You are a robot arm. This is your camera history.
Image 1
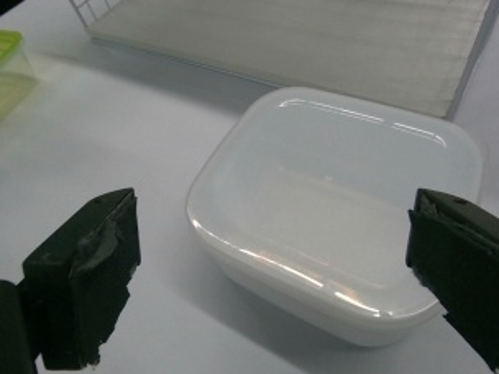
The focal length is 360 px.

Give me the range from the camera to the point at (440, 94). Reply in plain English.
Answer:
The depth of the point at (440, 94) is 25.8 cm.
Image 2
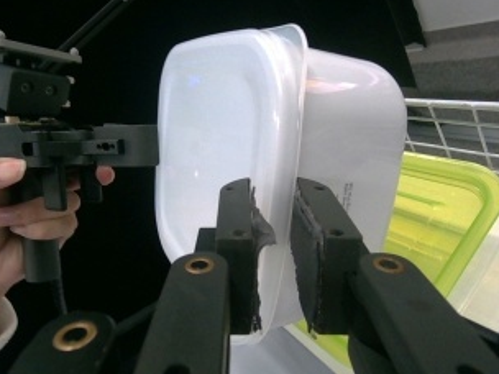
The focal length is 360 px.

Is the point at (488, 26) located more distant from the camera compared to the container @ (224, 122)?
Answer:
yes
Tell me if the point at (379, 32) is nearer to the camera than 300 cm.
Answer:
yes
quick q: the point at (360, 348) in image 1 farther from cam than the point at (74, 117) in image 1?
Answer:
no
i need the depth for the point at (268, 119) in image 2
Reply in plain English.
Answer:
By my estimate, the point at (268, 119) in image 2 is 9.9 cm from the camera.
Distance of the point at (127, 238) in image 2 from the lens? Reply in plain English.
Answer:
The point at (127, 238) in image 2 sits 123.5 cm from the camera.
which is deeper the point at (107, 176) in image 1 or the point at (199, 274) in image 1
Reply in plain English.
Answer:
Of the point at (107, 176) in image 1 and the point at (199, 274) in image 1, the one farther from the camera is the point at (107, 176) in image 1.
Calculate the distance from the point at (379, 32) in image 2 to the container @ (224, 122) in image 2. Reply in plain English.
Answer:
distance from the point at (379, 32) in image 2 to the container @ (224, 122) in image 2 is roughly 134.0 cm
